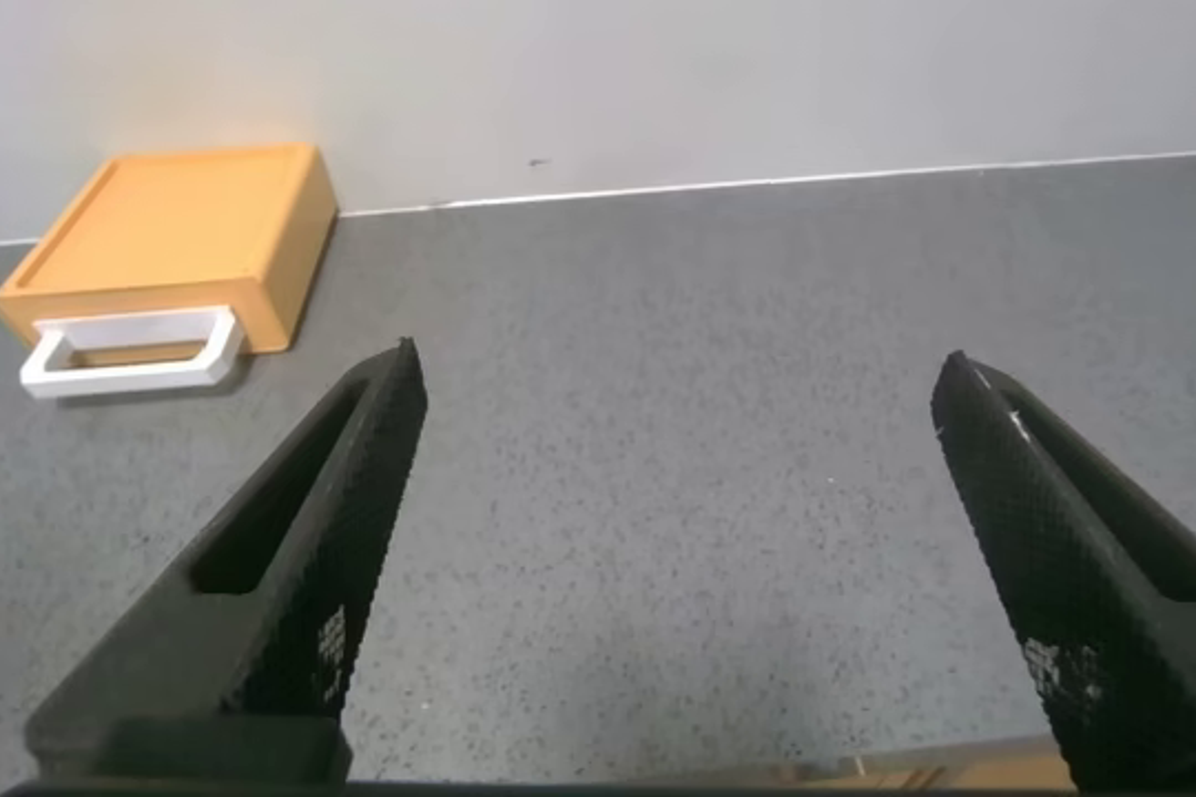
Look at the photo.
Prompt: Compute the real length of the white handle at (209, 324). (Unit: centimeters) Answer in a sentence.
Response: At full length, the white handle at (209, 324) measures close to 15.6 cm.

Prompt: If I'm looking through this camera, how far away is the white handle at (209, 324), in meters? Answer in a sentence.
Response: Looking through the camera, the white handle at (209, 324) is about 0.567 m away.

